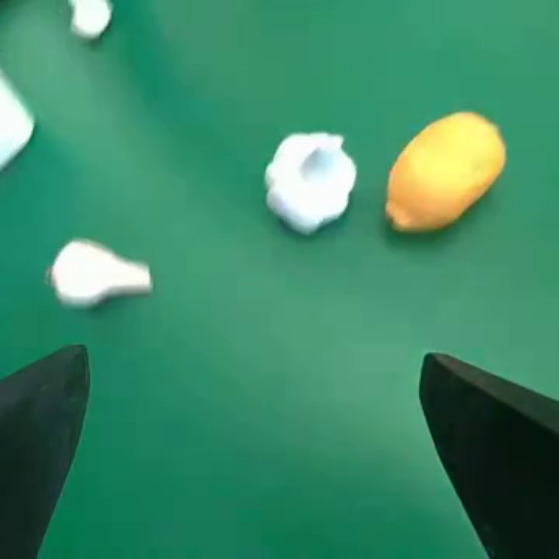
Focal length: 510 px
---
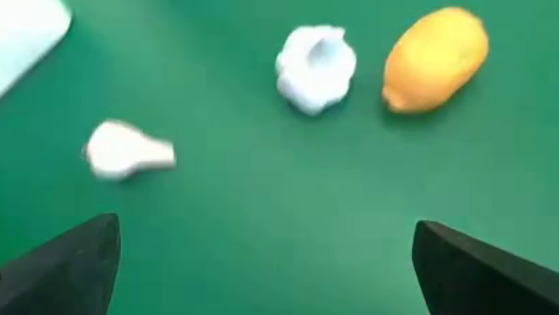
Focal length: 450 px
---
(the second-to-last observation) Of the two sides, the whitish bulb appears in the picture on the left.
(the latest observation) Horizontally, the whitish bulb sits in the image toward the left.
